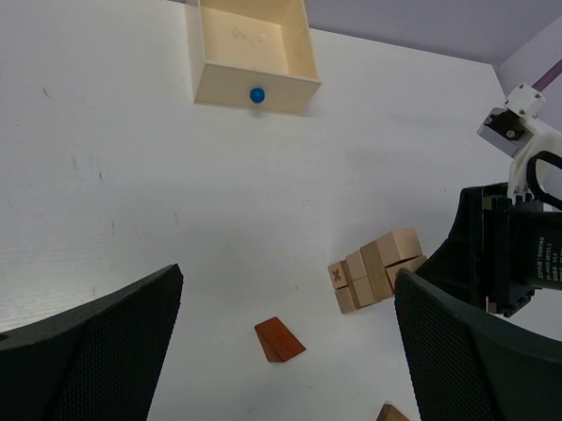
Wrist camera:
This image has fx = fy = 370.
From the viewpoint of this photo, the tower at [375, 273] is 391 millimetres away.
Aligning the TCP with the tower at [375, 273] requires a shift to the right.
